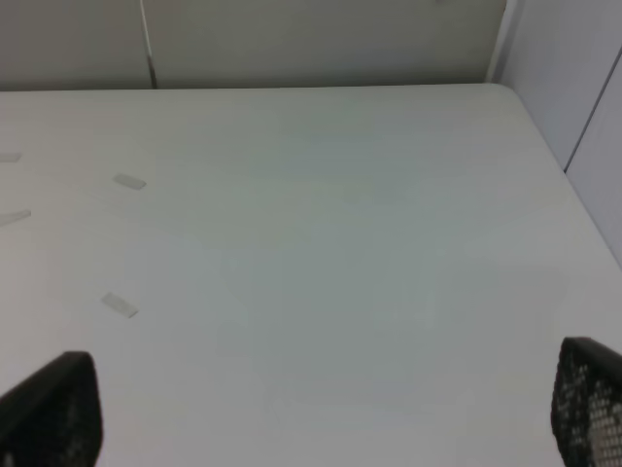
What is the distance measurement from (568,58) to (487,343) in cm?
30.6

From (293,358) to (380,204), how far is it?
7.28 inches

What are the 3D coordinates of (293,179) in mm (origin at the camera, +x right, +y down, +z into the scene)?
(-19, -54, 570)

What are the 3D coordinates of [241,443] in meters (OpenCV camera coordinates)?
(-0.047, 0.135, 0.386)

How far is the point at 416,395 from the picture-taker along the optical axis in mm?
415

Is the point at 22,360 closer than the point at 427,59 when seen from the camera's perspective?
Yes

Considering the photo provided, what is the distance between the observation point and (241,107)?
0.648 m

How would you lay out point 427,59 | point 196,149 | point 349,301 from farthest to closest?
point 427,59
point 196,149
point 349,301

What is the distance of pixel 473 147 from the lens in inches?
24.42

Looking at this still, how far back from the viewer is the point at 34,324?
44.0 cm

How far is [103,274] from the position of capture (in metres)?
0.475

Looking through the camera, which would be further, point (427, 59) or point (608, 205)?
point (427, 59)

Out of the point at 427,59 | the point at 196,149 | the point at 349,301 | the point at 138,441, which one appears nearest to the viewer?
the point at 138,441

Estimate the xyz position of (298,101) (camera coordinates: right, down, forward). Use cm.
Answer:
(-1.6, -14.9, 66.2)

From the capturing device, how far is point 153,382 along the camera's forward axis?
413 millimetres

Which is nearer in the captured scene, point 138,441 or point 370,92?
point 138,441

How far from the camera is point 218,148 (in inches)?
23.44

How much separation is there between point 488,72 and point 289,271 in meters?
0.402

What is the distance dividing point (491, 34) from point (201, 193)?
15.32 inches

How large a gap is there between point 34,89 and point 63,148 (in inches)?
6.52

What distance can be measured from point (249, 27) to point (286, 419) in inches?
17.42

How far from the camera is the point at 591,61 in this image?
53.8 cm

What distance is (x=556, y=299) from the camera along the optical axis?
48.1 centimetres
